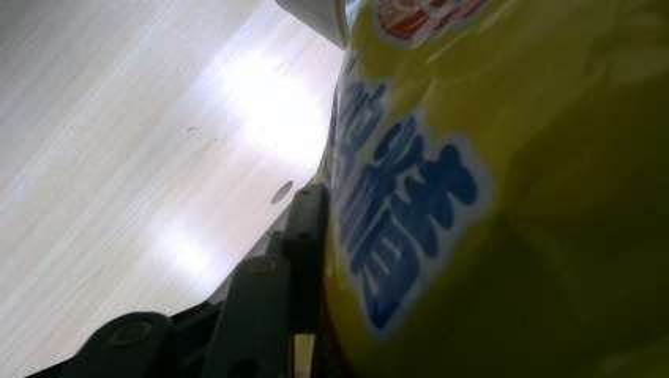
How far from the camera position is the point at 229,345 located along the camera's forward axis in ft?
0.195

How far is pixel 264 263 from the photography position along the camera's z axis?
0.082m

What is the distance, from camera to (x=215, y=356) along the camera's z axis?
2.26 inches
